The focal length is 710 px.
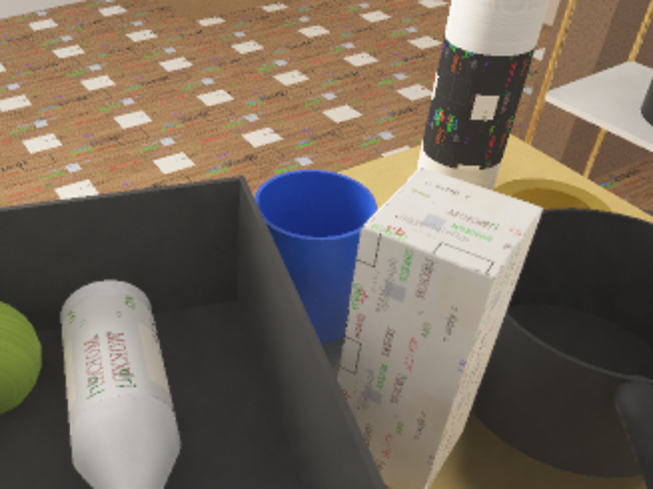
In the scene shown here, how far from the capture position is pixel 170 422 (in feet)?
1.366

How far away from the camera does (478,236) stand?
362mm

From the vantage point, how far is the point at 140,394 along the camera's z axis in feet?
1.357

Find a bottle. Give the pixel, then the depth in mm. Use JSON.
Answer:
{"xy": [118, 398], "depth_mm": 406}

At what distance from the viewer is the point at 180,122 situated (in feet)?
8.002

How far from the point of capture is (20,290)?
502 millimetres

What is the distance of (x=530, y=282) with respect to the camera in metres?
0.594

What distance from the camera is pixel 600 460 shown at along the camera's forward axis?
47.4 cm
